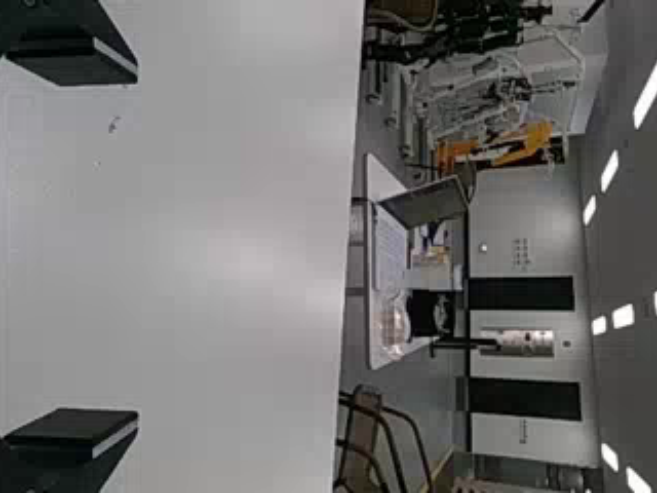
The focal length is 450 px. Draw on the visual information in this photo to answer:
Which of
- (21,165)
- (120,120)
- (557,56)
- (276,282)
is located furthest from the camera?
(557,56)

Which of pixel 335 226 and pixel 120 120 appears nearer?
pixel 120 120

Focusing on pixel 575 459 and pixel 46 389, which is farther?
pixel 575 459

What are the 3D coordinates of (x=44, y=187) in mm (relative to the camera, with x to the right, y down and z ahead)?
(-160, -33, 259)

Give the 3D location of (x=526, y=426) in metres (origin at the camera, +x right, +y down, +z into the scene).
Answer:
(3.622, 3.290, 7.925)

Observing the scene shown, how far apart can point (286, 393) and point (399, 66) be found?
14.133 feet

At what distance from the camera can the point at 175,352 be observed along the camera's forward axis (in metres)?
0.35

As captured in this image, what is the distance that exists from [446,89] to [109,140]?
5307mm

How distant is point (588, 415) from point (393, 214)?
26.922ft

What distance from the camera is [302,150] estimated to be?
586 millimetres

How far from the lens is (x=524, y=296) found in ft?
25.50

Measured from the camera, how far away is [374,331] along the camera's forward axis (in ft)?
3.98

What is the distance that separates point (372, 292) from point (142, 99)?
93.8 cm

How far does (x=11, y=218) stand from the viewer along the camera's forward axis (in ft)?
0.80

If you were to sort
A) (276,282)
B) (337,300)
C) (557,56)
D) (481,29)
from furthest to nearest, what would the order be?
(557,56)
(481,29)
(337,300)
(276,282)

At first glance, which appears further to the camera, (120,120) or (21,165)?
(120,120)

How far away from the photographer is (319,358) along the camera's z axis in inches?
23.72

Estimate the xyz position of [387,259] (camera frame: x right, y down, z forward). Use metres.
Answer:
(0.174, 0.040, 1.313)

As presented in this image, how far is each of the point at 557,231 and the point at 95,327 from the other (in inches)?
330.93

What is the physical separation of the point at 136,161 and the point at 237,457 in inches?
11.06

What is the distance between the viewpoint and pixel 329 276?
2.112 feet

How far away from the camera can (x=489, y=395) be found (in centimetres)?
815.3

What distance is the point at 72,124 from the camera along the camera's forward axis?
0.28 m
